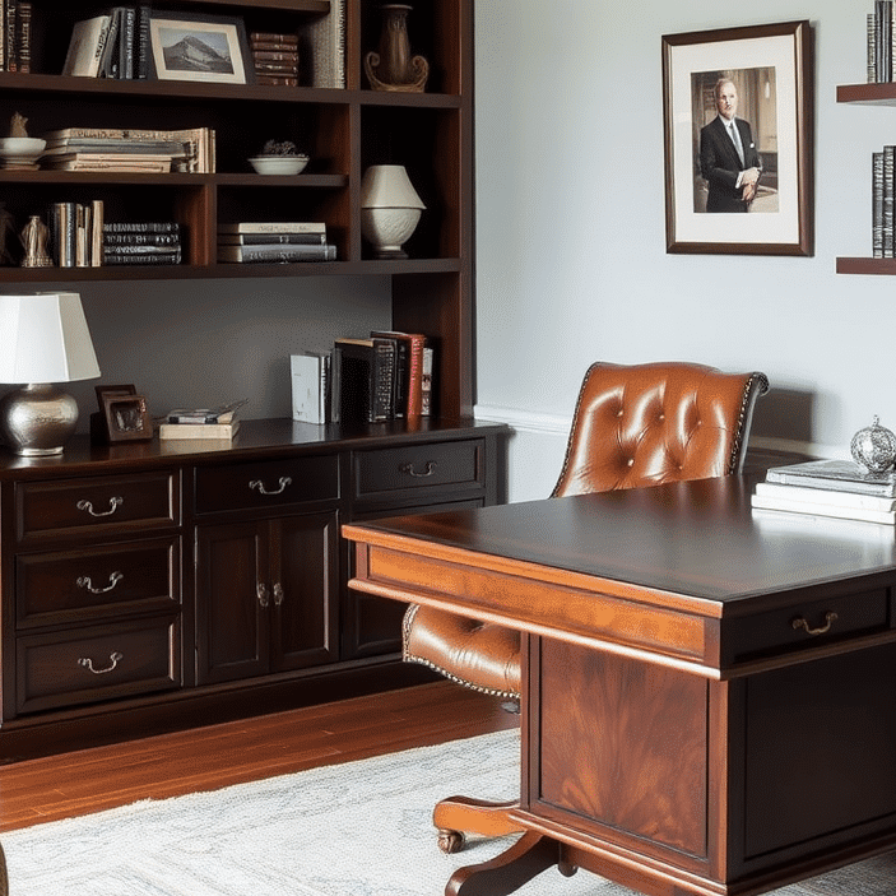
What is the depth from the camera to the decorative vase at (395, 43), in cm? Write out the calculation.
Edge pixels: (396, 4), (396, 92)
Physical size across the view ≈ 28.0 cm
Apparent size = 92 − 4 = 88 px
Focal length ≈ 1760 px
Distance from the camera = focal length × physical size ÷ apparent size = 1760 × 28.0 ÷ 88 = 560.0 cm
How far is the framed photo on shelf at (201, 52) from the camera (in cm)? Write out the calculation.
Edge pixels: (151, 46), (248, 51)
Physical size across the view ≈ 28.5 cm
Apparent size = √((248 − 151)² + (51 − 46)²) = 97 px
Distance from the camera = focal length × physical size ÷ apparent size = 1760 × 28.5 ÷ 97 = 517.1 cm
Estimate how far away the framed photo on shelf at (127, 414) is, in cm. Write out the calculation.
Edge pixels: (124, 385), (124, 442)
Physical size across the view ≈ 16.3 cm
Apparent size = 442 − 385 = 57 px
Distance from the camera = focal length × physical size ÷ apparent size = 1760 × 16.3 ÷ 57 = 503.3 cm
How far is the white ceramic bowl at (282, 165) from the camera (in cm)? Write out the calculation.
Edge pixels: (250, 165), (307, 164)
Physical size across the view ≈ 17.1 cm
Apparent size = √((307 − 250)² + (165 − 164)²) = 57 px
Distance from the camera = focal length × physical size ÷ apparent size = 1760 × 17.1 ÷ 57 = 528.0 cm
